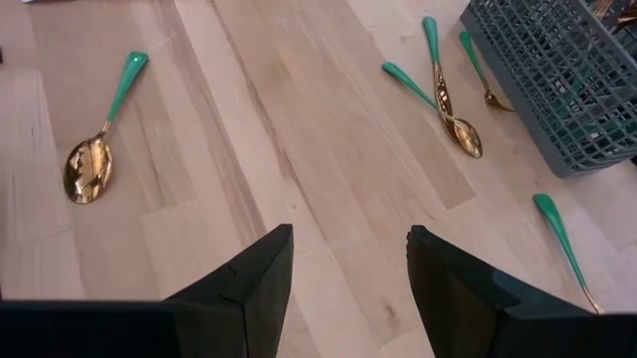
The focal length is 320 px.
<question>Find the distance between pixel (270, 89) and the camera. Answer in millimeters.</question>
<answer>360 millimeters</answer>
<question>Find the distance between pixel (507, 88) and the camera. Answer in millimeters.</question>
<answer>448 millimeters</answer>
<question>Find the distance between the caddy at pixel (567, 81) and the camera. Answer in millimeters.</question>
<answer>374 millimeters</answer>
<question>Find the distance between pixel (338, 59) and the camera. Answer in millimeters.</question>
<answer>412 millimeters</answer>
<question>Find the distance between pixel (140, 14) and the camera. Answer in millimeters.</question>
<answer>362 millimeters</answer>
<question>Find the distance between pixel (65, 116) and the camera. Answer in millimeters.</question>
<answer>287 millimeters</answer>
